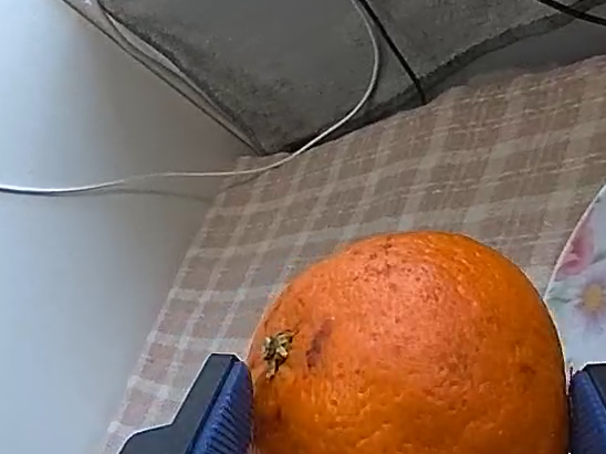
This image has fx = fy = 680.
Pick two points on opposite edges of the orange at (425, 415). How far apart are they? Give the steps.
True size ≈ 5.4 cm
Edges: (252, 415), (566, 415)
Size in pixels = 566 − 252 = 314 px
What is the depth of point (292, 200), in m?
0.479
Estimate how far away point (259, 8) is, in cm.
42.9
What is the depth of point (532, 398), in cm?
10.9
